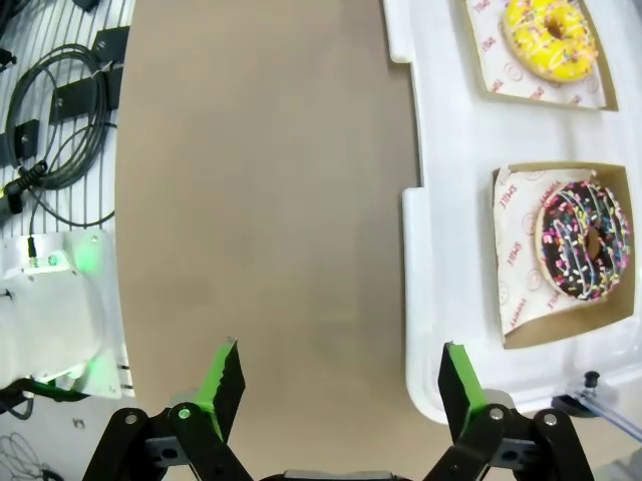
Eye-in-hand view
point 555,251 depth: 9.1 inches
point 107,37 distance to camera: 16.4 inches
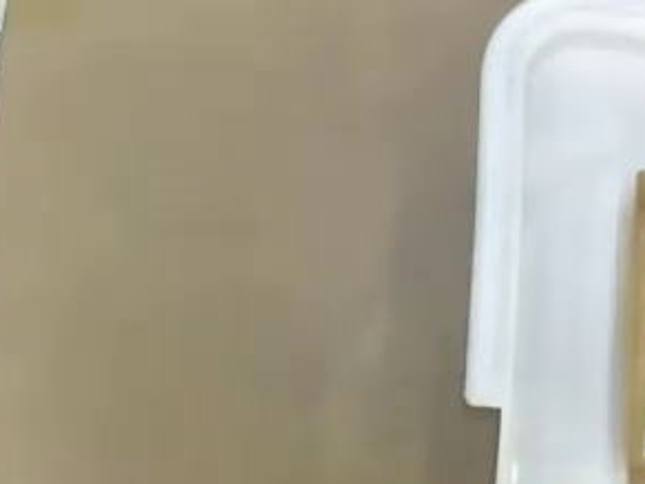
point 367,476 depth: 13.3 inches
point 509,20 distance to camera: 12.9 inches
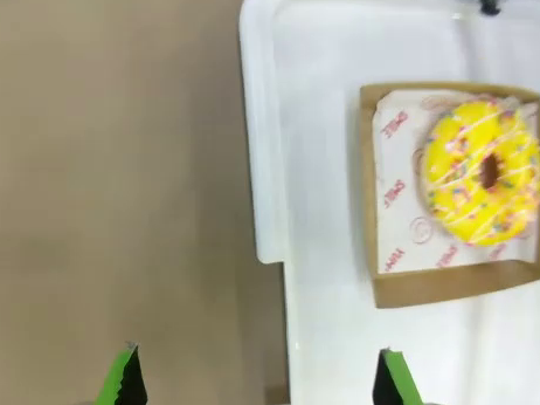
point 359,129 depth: 10.2 inches
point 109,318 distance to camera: 10.3 inches
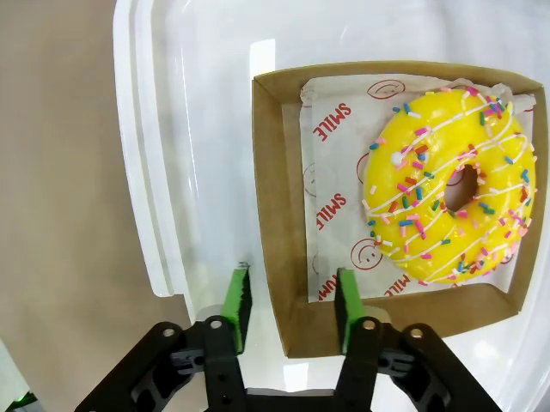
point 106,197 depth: 6.6 inches
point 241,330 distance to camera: 4.7 inches
